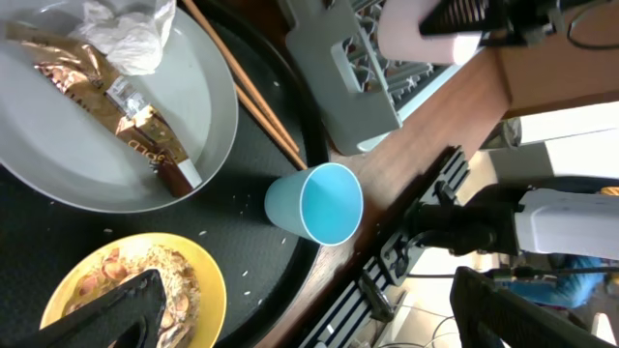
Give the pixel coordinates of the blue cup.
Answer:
[324,204]

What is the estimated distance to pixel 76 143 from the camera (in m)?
0.24

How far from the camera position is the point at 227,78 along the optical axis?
0.31 metres

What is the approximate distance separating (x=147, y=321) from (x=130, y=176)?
0.704ft

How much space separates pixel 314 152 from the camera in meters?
0.39

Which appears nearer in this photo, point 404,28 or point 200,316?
point 200,316

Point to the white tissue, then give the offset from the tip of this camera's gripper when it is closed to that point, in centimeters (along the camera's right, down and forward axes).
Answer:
[127, 24], offset (-14.4, -15.2, 15.0)

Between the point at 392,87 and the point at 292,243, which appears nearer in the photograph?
the point at 292,243

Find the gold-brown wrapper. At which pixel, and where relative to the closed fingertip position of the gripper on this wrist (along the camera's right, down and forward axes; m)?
(107, 92), offset (-0.159, -0.099, 0.151)

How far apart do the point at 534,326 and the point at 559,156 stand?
2399 millimetres

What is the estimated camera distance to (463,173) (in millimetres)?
577

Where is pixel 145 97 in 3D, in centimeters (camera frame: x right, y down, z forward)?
(-14.7, -6.9, 27.8)

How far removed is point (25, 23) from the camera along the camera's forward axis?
215mm

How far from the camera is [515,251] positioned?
1.166ft

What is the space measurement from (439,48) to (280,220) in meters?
0.22

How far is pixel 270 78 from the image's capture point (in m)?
0.36

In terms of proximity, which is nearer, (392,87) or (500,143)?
(392,87)

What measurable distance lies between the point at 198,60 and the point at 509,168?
244.2 centimetres

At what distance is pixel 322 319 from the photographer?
0.37m

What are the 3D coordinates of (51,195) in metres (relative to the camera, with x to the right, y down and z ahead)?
(-0.183, 0.015, 0.220)
